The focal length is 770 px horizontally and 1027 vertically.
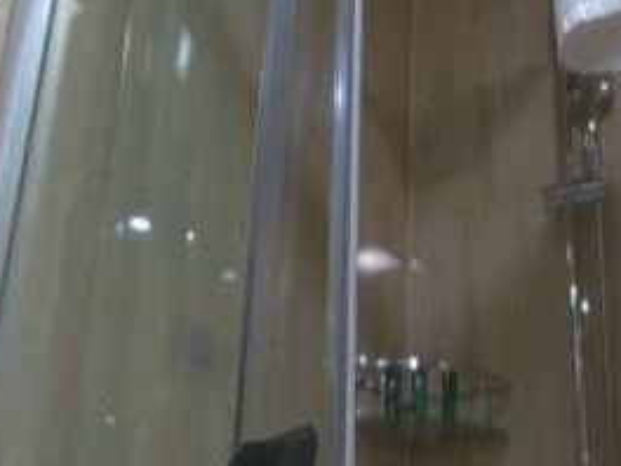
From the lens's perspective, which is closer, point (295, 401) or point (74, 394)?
point (295, 401)

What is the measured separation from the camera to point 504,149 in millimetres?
1527

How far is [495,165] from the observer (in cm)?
153.4

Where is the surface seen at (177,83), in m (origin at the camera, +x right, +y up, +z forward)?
(-0.129, 0.114, 0.809)

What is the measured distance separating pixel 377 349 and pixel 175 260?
82.1 centimetres

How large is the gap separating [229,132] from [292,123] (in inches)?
3.06

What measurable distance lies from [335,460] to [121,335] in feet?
0.86

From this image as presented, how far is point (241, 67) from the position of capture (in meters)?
0.75

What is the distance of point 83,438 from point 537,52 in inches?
43.25

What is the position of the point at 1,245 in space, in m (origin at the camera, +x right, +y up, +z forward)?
(-0.322, -0.009, 0.898)

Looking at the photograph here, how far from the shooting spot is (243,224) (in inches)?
26.67

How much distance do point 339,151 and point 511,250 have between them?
89.9 centimetres

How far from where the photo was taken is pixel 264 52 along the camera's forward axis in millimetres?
699

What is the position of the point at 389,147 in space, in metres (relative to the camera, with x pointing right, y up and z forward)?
(0.172, 0.139, 1.637)

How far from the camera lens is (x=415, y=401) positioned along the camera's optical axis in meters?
1.40

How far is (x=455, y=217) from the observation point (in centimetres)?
157.2

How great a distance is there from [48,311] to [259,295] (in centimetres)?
30.3

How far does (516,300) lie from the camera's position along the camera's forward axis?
144.4 centimetres

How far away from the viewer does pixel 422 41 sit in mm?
1738

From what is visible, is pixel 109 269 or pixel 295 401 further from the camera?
pixel 109 269
